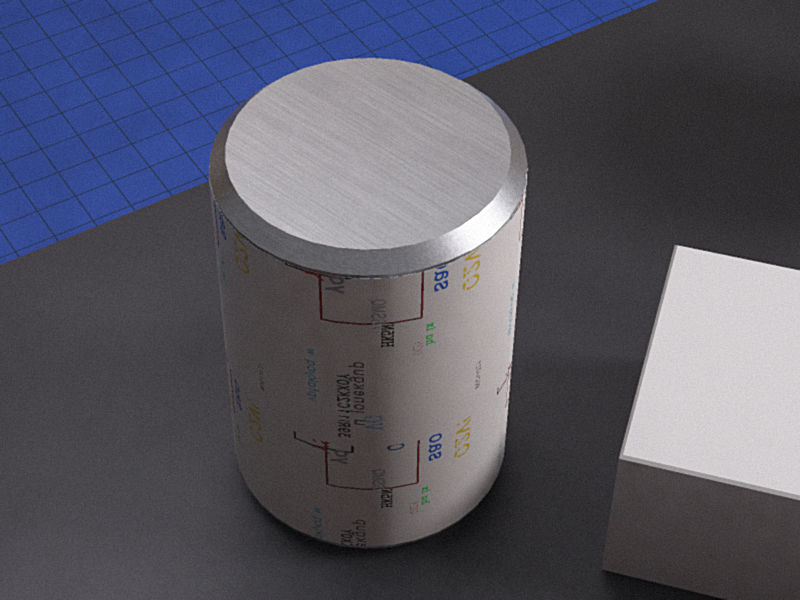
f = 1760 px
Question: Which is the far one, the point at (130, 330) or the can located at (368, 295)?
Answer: The point at (130, 330)

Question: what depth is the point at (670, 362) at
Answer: 443 mm

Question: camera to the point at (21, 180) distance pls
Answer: 1590 mm

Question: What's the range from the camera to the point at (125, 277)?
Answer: 529 mm

